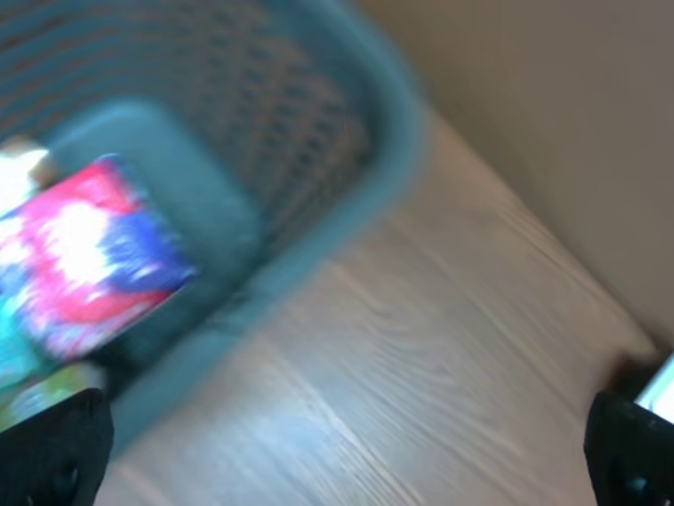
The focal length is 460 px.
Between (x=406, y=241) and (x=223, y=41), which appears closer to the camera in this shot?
(x=223, y=41)

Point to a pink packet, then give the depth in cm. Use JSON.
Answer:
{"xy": [82, 260], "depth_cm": 36.1}

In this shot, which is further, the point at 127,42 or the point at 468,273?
the point at 468,273

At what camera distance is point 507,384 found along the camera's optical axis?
541 mm

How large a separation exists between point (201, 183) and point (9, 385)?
0.786 feet

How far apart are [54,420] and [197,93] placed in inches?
15.16

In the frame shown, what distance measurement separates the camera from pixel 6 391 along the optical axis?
358 millimetres

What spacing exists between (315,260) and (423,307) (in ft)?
1.122

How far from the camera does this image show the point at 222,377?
0.453 meters

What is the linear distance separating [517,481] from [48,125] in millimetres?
606

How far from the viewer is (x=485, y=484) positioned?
49.9 cm

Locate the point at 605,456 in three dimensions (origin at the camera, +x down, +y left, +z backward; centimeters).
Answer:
(3.8, -5.0, -8.4)

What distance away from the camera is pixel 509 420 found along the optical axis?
0.528 metres

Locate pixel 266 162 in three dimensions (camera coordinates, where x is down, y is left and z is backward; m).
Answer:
(-0.080, 0.063, -0.404)

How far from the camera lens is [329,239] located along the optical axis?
222 millimetres

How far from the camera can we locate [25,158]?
0.394m

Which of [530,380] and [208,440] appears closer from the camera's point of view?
[208,440]

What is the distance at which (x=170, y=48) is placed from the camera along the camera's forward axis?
1.269 ft
